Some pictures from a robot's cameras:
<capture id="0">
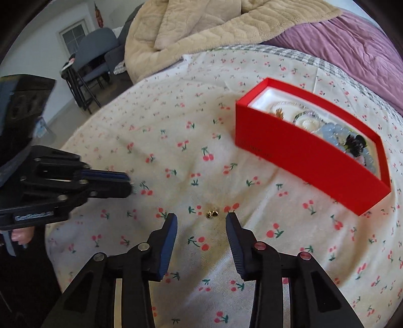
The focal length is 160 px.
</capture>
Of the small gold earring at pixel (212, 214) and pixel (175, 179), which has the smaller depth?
small gold earring at pixel (212, 214)

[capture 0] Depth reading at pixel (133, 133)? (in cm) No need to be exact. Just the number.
21

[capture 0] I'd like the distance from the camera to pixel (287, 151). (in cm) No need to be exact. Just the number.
13

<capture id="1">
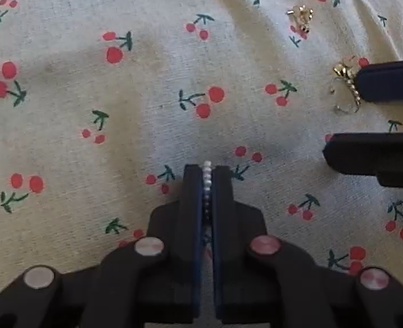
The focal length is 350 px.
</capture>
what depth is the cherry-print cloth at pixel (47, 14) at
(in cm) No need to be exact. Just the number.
13

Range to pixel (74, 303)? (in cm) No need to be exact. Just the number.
7

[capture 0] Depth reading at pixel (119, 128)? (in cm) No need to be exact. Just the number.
24

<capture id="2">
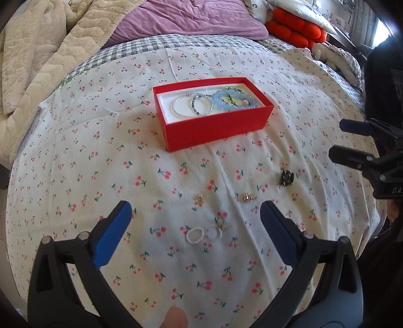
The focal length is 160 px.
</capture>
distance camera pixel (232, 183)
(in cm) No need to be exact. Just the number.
20

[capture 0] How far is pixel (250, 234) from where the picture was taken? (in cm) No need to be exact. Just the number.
9

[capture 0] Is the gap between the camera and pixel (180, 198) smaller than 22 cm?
yes

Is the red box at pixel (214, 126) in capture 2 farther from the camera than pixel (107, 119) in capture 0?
no

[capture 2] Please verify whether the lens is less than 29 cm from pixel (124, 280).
yes

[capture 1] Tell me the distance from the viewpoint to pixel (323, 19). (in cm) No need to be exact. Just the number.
15

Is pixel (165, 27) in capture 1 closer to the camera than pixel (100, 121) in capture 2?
yes

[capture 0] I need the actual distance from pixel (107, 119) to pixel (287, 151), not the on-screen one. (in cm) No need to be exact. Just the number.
36

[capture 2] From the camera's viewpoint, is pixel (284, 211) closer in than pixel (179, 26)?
yes

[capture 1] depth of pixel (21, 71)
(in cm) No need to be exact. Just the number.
12

